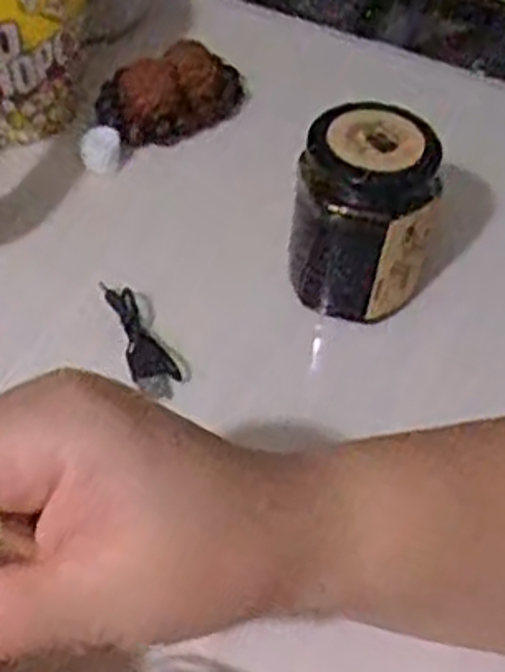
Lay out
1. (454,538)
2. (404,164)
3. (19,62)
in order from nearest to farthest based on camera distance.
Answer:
(454,538)
(404,164)
(19,62)

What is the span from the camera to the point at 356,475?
308 millimetres

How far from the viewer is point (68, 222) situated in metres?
0.554

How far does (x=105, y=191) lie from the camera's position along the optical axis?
22.04 inches

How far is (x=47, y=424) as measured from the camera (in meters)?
0.248

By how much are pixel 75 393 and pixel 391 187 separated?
0.228 meters

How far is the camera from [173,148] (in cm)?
58.0

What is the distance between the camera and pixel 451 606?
32.1cm

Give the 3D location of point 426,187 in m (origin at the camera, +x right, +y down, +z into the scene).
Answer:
(0.077, -0.065, 0.450)

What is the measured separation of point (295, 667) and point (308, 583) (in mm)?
103

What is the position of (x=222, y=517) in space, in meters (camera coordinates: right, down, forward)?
(-0.008, 0.049, 0.262)

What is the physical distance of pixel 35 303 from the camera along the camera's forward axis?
0.542 metres

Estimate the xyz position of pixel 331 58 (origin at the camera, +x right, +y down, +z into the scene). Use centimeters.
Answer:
(5.1, -17.6, 66.2)

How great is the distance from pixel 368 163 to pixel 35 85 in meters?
0.206

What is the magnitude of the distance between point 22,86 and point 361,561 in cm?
35.7

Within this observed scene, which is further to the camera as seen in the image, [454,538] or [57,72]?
[57,72]

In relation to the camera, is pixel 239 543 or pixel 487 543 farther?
pixel 487 543

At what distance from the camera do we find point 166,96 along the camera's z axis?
1.913ft

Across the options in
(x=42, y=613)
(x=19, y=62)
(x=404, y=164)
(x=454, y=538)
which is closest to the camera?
(x=42, y=613)

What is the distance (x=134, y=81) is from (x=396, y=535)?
1.181 ft

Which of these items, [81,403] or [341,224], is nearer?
[81,403]

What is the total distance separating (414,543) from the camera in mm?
303

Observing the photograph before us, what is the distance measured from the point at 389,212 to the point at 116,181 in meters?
0.179
